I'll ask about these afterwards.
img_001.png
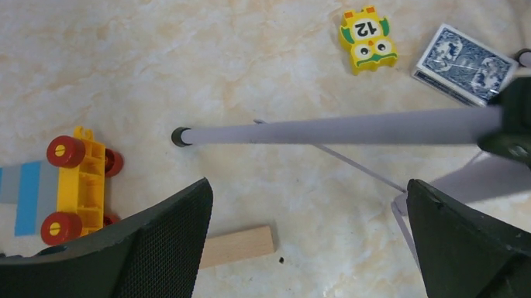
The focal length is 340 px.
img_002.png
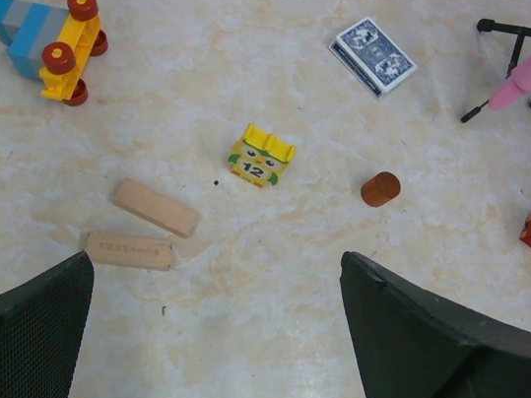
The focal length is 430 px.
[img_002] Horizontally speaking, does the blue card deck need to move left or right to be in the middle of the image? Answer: Left.
